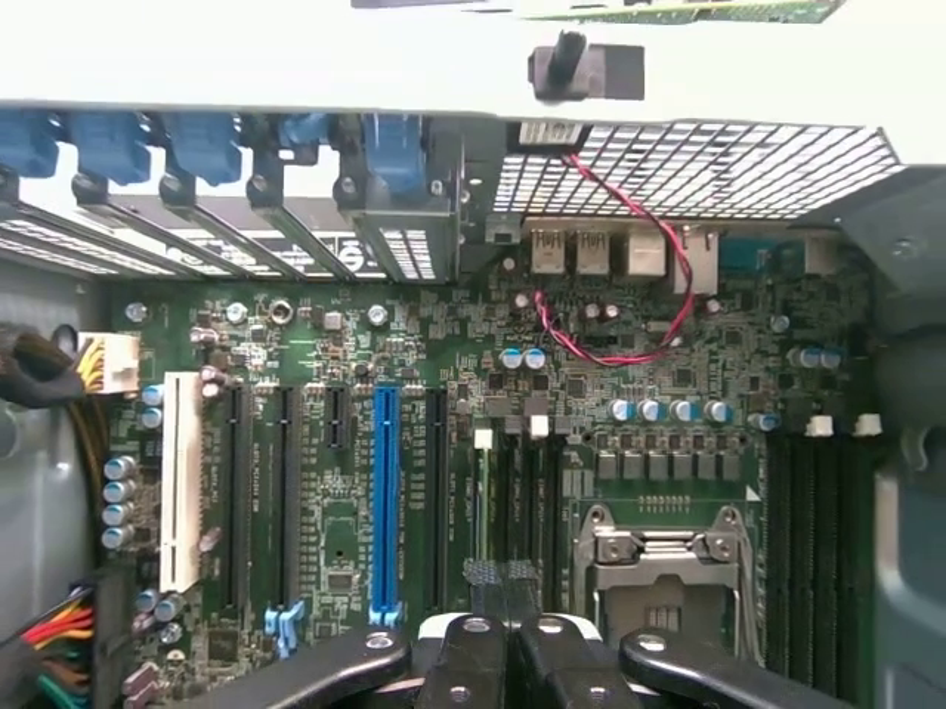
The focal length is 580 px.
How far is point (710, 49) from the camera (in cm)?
9.6
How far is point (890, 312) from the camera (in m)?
0.24
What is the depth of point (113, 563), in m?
0.23
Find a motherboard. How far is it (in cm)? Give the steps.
Location: (399, 457)
Opposite edges: (106, 467), (869, 463)
Apparent size = √((869 − 106)² + (467 − 463)²) = 763 px
True size ≈ 31.6 cm
Distance from the camera = focal length × true size ÷ apparent size = 580 × 31.6 ÷ 763 = 24.0 cm
